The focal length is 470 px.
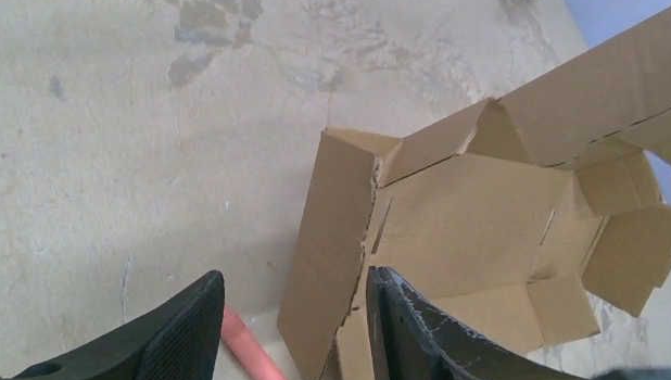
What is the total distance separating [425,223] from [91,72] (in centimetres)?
17.8

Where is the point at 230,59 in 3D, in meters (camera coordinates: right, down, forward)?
(-0.060, -0.074, 0.266)

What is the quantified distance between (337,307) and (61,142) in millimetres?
136

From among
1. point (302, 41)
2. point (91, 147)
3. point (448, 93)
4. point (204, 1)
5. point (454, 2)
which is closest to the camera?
point (91, 147)

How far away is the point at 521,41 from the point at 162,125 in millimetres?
414

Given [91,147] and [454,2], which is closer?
[91,147]

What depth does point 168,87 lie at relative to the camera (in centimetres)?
23.6

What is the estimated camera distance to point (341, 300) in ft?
0.59

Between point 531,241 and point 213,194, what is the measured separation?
210mm

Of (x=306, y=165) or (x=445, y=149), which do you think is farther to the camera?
(x=306, y=165)

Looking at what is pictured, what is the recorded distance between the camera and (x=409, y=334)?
106 millimetres

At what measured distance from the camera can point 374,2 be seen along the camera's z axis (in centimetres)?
36.7

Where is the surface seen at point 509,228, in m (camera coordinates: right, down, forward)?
(0.108, 0.024, 0.292)

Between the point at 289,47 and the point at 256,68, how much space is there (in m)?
0.03

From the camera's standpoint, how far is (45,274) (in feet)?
0.58

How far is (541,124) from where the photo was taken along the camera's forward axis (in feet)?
0.53

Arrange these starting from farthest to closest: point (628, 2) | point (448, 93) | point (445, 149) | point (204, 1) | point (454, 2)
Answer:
point (628, 2), point (454, 2), point (448, 93), point (204, 1), point (445, 149)

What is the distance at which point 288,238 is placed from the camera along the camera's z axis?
248mm

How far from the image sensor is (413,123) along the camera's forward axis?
1.132ft

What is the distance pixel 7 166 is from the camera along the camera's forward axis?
0.18 meters

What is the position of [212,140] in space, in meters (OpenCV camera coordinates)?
(-0.064, -0.025, 0.241)

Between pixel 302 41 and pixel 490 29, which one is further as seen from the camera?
pixel 490 29

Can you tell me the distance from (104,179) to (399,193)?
0.13 m
